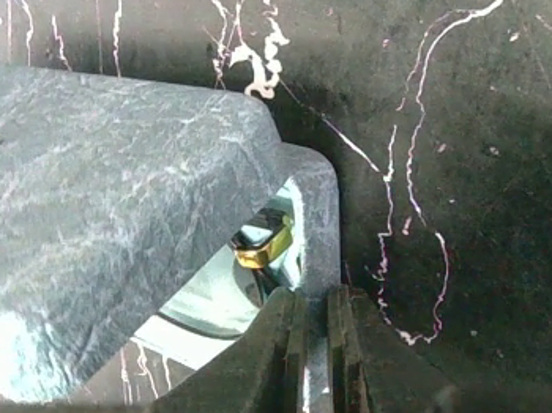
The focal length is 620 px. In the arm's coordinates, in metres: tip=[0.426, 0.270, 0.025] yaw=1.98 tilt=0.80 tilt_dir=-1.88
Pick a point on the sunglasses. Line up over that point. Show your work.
Sunglasses: pixel (257, 243)
Where the gripper would land: (303, 285)
Gap right in the picture ≈ -0.013 m
Gap up in the picture ≈ 0.008 m
Picture right, in the arm's axes = (cos(yaw), sin(yaw)) = (cos(1.98), sin(1.98)) = (-0.398, 0.917)
Picture up, in the arm's axes = (-sin(yaw), cos(yaw)) = (-0.917, -0.398)
Move = gap right * picture right + gap up * picture up = -0.013 * (-0.398, 0.917) + 0.008 * (-0.917, -0.398) = (-0.002, -0.015) m
New position = tip + move = (0.426, 0.270) + (-0.002, -0.015) = (0.424, 0.255) m
Length of the move = sqrt((-0.002)^2 + (-0.015)^2) = 0.015 m
Lined up to begin with (within 0.02 m)? 0.015 < 0.02, so yes
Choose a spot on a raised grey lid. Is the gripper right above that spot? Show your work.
Raised grey lid: pixel (33, 188)
Where the gripper would land: (303, 285)
Gap right in the picture ≈ -0.028 m
Gap up in the picture ≈ 0.032 m
Picture right, in the arm's axes = (cos(yaw), sin(yaw)) = (cos(1.98), sin(1.98)) = (-0.398, 0.917)
Picture up, in the arm's axes = (-sin(yaw), cos(yaw)) = (-0.917, -0.398)
Move = gap right * picture right + gap up * picture up = -0.028 * (-0.398, 0.917) + 0.032 * (-0.917, -0.398) = (-0.018, -0.038) m
New position = tip + move = (0.426, 0.270) + (-0.018, -0.038) = (0.408, 0.232) m
Length of the move = sqrt((-0.018)^2 + (-0.038)^2) = 0.042 m
Lined up (within 0.02 m)? 0.042 >= 0.02, so no
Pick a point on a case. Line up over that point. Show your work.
Case: pixel (320, 212)
Where the gripper would land: (303, 285)
Gap right in the picture ≈ 0.006 m
Gap up in the picture ≈ 0.020 m
Picture right, in the arm's axes = (cos(yaw), sin(yaw)) = (cos(1.98), sin(1.98)) = (-0.398, 0.917)
Picture up, in the arm's axes = (-sin(yaw), cos(yaw)) = (-0.917, -0.398)
Move = gap right * picture right + gap up * picture up = 0.006 * (-0.398, 0.917) + 0.020 * (-0.917, -0.398) = (-0.021, -0.002) m
New position = tip + move = (0.426, 0.270) + (-0.021, -0.002) = (0.405, 0.268) m
Length of the move = sqrt((-0.021)^2 + (-0.002)^2) = 0.021 m
Lined up to begin with (within 0.02 m)? 0.021 >= 0.02, so no
